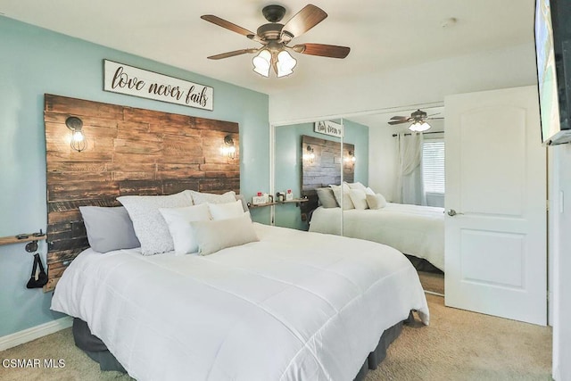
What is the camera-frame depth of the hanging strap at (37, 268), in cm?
237.1
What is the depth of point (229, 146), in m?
3.744
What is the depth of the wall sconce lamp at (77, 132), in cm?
255.1
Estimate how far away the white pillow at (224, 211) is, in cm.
275.6
